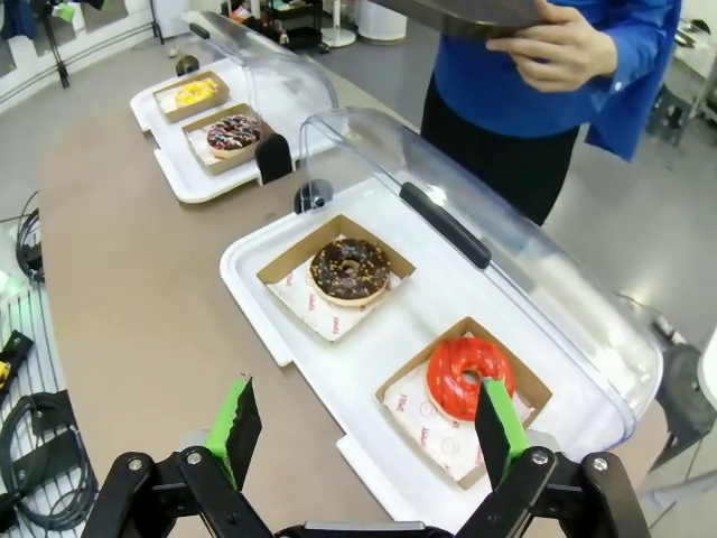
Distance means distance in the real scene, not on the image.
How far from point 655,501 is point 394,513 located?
45.32 inches

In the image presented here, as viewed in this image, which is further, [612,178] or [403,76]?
[403,76]

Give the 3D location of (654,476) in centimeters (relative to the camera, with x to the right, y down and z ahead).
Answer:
(107.9, 72.5, 106.0)

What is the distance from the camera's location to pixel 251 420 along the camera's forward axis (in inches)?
5.03

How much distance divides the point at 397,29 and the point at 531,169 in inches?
110.39

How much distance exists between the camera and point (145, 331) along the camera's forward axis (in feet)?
1.480

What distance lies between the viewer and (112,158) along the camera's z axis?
652 mm

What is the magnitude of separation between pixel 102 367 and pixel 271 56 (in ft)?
1.553

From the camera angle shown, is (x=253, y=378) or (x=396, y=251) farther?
(x=396, y=251)

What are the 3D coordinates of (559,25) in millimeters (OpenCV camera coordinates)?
(188, -237, 294)

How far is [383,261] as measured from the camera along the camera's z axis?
1.582 ft

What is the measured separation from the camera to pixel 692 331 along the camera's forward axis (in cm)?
147.6

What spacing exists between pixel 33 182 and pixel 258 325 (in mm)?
2191

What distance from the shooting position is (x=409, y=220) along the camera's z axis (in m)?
0.559

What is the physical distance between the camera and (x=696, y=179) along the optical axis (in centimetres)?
219.6

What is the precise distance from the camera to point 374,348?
0.446 meters

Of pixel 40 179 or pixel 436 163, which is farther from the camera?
pixel 40 179

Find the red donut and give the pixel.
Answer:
(471,377)
